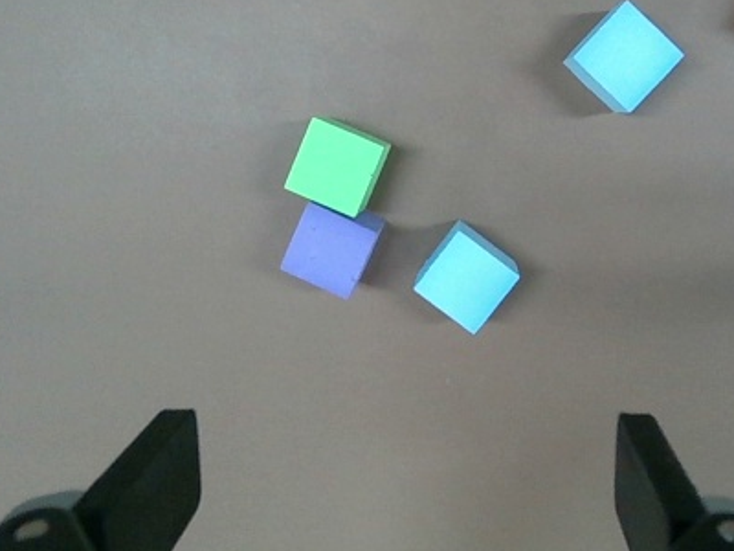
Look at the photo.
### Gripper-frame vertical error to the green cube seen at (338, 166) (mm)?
48 mm up.

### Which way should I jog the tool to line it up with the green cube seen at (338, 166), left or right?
Left.

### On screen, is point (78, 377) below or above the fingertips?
Above.

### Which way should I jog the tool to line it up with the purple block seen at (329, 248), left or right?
Left.

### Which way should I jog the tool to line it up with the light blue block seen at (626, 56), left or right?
Right.

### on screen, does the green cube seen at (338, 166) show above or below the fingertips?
Above.

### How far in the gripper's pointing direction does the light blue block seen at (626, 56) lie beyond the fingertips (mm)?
Approximately 391 mm.

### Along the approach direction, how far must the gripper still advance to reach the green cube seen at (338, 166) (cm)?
Approximately 39.1 cm.

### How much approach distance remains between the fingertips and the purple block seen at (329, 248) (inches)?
Approximately 15.6 in.

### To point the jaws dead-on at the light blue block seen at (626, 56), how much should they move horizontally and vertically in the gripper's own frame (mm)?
143 mm right, 132 mm up.

